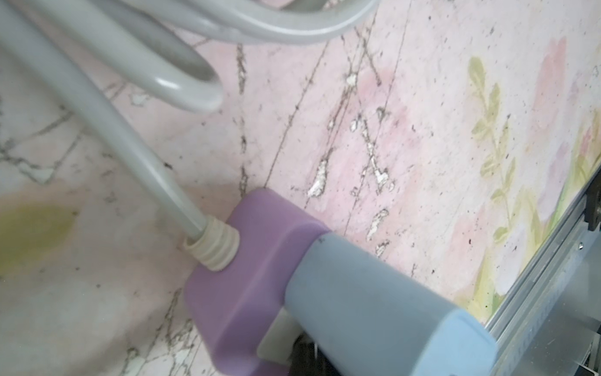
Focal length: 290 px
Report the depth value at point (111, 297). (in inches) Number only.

4

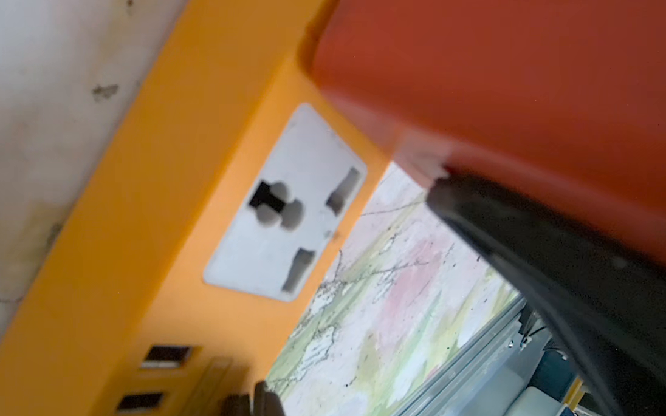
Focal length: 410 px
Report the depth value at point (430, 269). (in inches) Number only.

10

